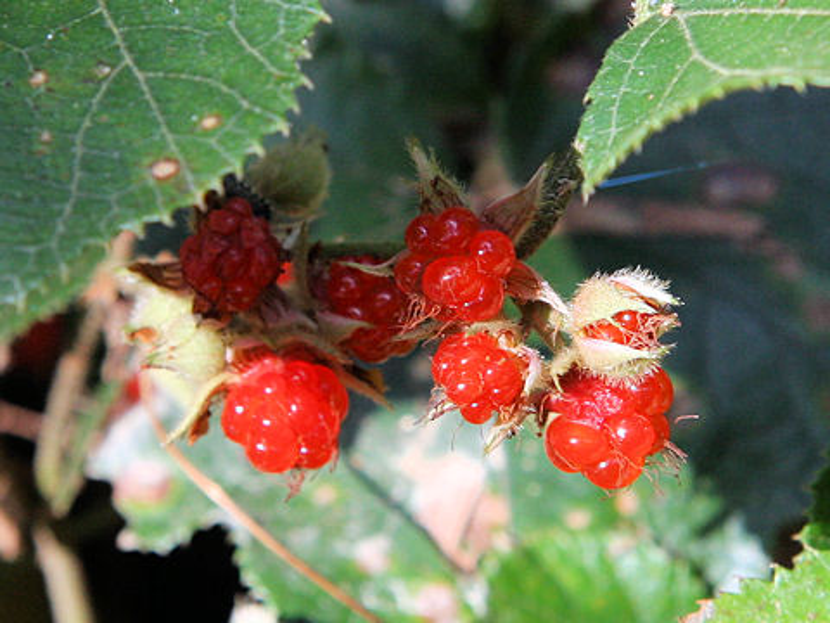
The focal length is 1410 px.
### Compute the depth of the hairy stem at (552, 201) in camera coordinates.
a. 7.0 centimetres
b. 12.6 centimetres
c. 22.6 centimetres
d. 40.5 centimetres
b.

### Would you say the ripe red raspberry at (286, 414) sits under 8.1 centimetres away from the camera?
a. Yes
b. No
b.

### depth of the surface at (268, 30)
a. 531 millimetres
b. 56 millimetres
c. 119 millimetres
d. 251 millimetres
c.

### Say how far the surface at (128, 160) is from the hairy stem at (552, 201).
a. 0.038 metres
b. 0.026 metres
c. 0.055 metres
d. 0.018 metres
a.

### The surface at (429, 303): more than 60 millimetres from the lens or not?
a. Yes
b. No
a.

